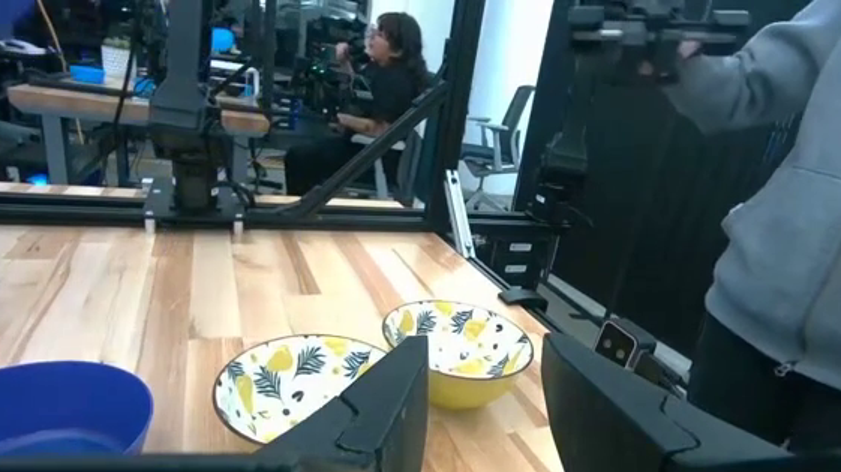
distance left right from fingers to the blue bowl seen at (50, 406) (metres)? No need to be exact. Best guess: 0.25 metres to the left.
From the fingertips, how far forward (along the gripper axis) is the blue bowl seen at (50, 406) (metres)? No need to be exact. The blue bowl seen at (50, 406): 0.15 metres.
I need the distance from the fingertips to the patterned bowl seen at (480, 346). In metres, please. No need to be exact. I estimate 0.33 metres.
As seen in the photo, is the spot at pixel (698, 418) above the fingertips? No.
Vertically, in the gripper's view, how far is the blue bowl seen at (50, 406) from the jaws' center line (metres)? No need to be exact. About 0.12 metres down.
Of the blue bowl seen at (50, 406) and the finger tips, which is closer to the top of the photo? The finger tips are nearer the top of the photo than the blue bowl seen at (50, 406).
